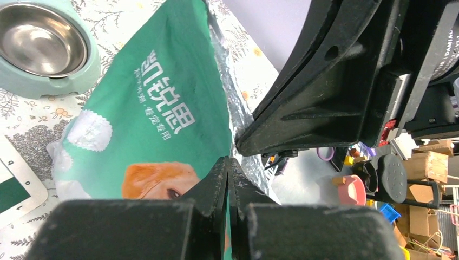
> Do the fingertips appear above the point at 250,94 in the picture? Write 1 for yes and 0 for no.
0.
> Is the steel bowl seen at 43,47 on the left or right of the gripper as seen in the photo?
Left.
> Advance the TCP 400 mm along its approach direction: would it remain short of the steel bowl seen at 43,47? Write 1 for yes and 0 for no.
0
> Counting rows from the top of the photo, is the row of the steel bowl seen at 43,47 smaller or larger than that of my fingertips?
Smaller.
